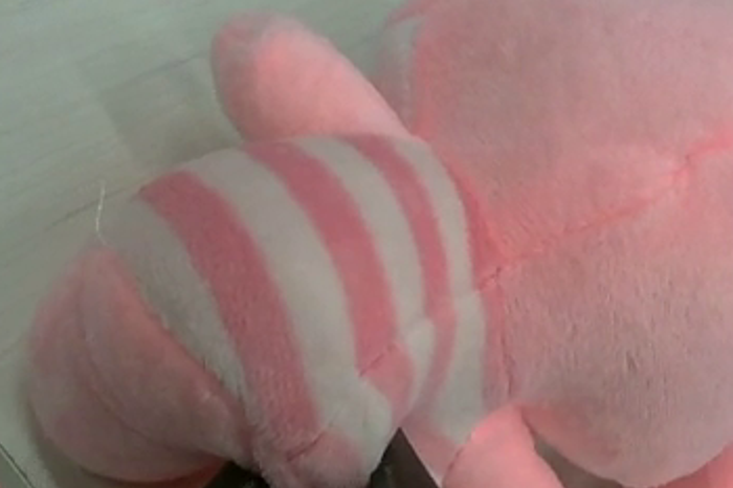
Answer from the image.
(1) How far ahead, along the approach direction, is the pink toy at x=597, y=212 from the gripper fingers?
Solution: Approx. 2.8 cm.
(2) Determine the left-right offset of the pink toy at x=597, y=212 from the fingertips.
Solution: Best guess: 4.7 cm to the right.
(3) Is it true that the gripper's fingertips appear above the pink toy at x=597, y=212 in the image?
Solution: No.
